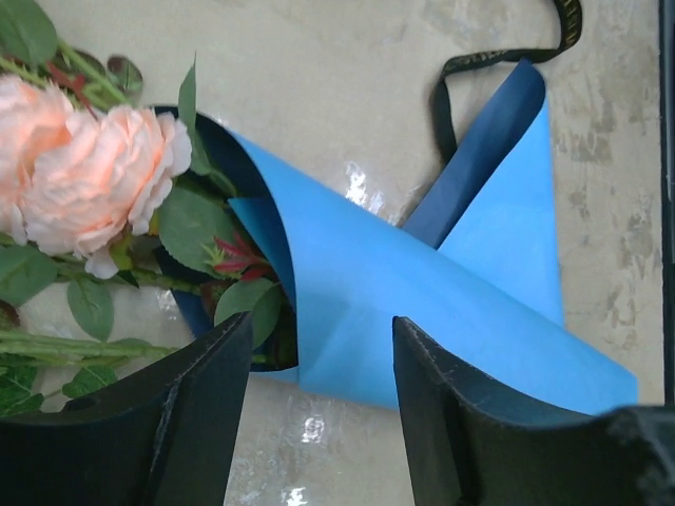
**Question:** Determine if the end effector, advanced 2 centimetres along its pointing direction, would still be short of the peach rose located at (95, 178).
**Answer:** Yes.

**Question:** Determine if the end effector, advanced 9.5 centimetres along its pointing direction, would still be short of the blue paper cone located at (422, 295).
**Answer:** No.

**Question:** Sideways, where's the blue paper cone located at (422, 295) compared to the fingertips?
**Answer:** Right by 4.8 centimetres.

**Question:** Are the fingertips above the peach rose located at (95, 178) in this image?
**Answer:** No.

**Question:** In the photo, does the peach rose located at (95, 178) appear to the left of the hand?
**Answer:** Yes.

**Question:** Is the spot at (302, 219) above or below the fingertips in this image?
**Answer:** Above.

